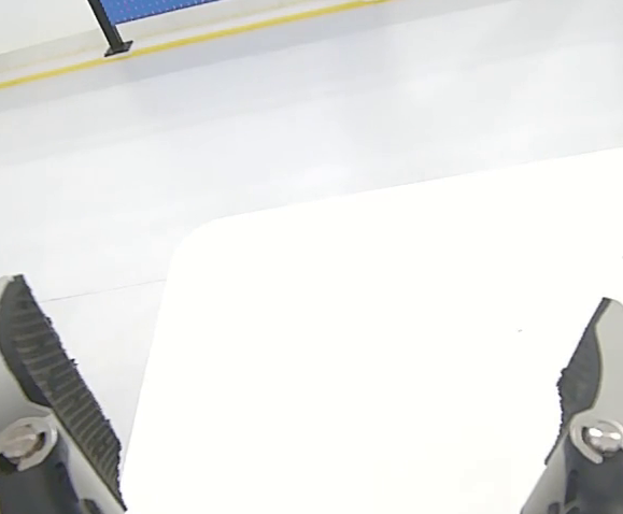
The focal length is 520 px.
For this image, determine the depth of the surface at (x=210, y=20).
2759 mm
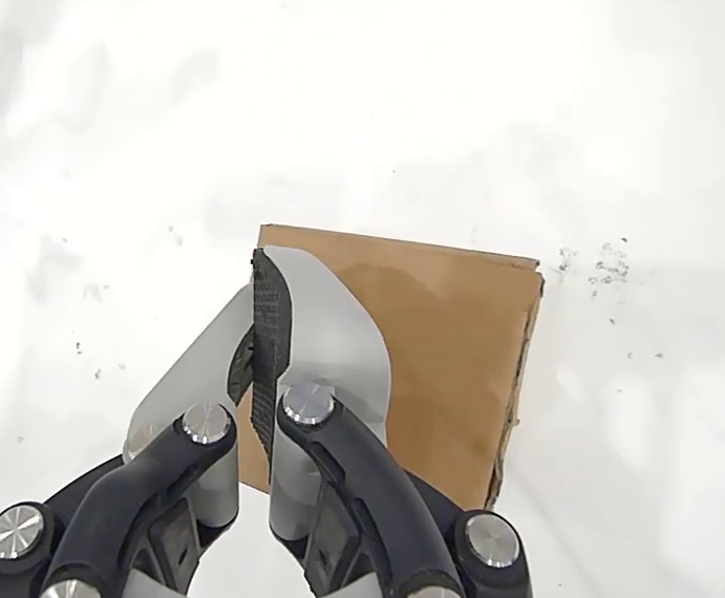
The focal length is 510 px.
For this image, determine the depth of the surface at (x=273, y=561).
239 mm
